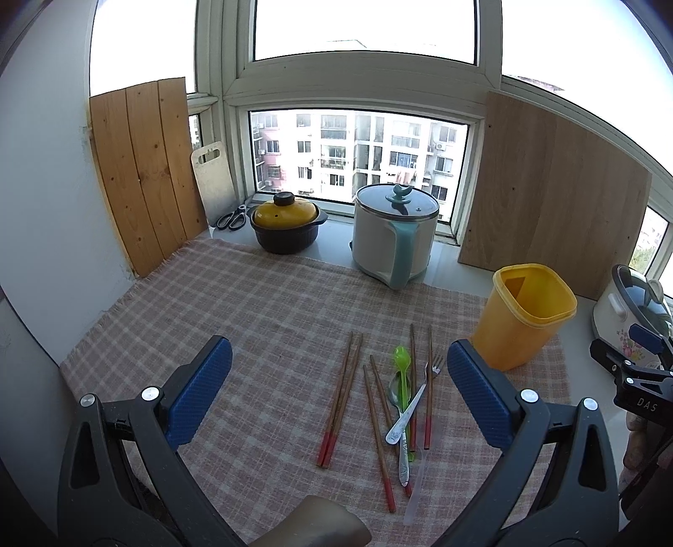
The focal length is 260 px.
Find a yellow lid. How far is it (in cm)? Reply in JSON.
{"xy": [288, 211], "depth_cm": 55.8}
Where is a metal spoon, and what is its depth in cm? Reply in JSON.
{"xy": [403, 468], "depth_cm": 23.2}
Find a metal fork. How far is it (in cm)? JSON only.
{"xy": [396, 431], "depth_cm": 27.1}
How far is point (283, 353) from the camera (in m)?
0.381
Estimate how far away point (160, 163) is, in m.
0.478
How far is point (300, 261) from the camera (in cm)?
56.7
